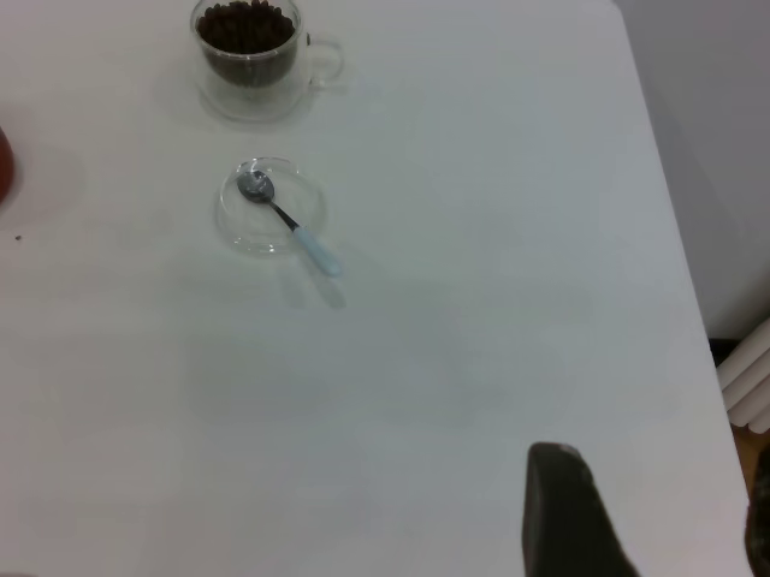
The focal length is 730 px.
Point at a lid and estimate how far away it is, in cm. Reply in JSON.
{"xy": [249, 225], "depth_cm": 56.1}
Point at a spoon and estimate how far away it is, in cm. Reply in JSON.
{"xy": [258, 189], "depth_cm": 57.5}
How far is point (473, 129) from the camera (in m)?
0.63
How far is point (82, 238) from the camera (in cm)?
54.4
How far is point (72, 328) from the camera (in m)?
0.51
